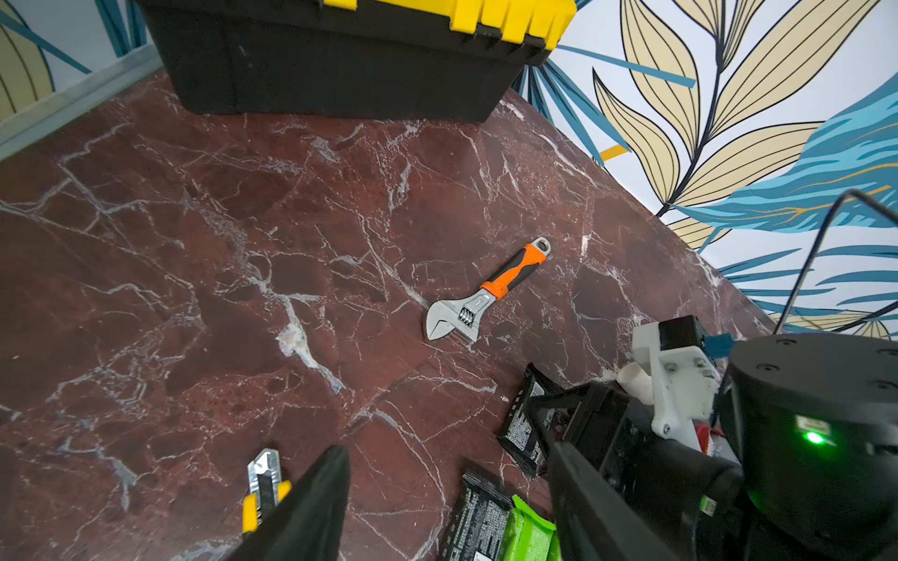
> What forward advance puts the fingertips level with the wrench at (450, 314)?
19.7 centimeters.
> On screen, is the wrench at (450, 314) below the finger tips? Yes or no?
No.
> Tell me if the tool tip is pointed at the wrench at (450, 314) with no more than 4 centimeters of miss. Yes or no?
No.
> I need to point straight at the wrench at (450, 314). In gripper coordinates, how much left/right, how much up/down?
0.3 centimeters to the right; 7.9 centimeters down.
